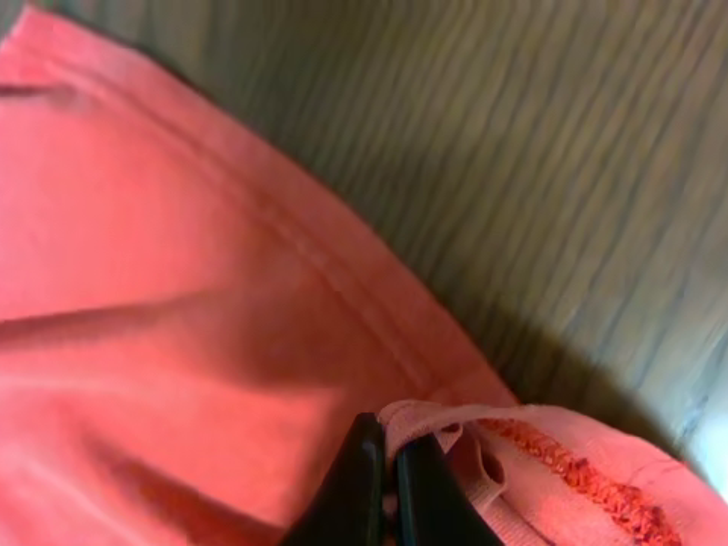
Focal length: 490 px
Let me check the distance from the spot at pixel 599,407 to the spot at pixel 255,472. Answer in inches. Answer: 3.7 in
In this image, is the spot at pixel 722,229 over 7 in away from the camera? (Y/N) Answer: N
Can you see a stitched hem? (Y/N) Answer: Y
